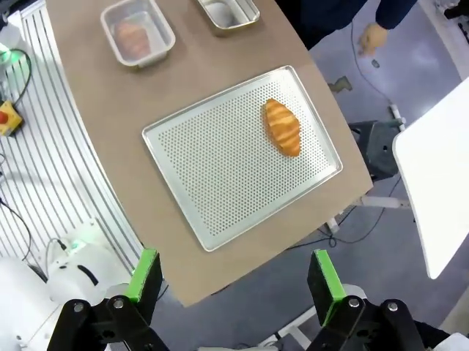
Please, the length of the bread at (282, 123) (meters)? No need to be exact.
0.12 meters
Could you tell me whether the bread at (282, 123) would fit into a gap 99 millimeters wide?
yes
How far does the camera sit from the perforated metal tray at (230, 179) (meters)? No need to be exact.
0.60 meters
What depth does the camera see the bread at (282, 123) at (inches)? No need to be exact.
23 inches
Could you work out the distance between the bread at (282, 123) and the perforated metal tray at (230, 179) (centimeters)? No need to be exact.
17 centimeters
